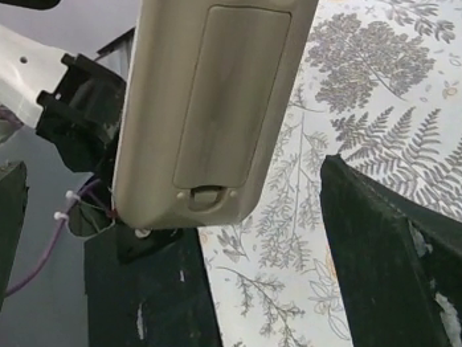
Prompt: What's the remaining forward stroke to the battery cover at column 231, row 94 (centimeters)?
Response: 1.0cm more.

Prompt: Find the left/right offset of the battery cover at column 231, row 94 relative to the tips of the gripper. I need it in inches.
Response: Around 0.6in right.

